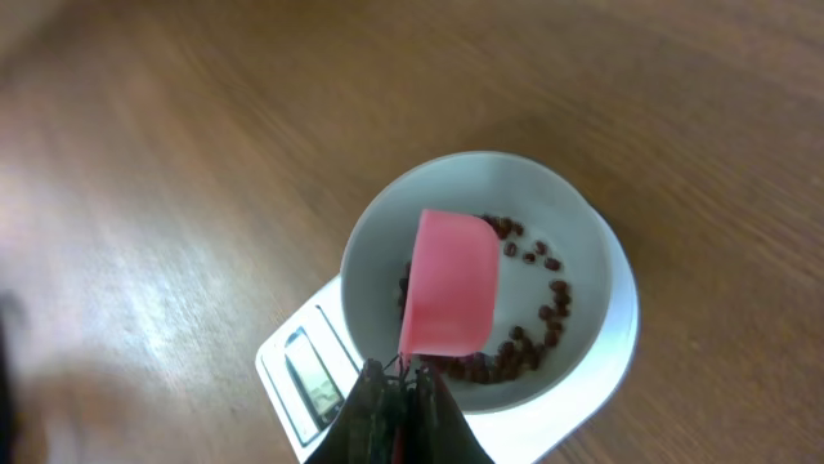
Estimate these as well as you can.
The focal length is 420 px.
In the pointing direction, the distance still to close between the jaws and the scale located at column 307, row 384 is 123 millimeters.
In the left-right direction, the pink scoop is displaced from the claw by 11 millimeters to the right.
Measured sideways from the fingers, the position of the bowl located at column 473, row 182 is 33 millimeters to the right.
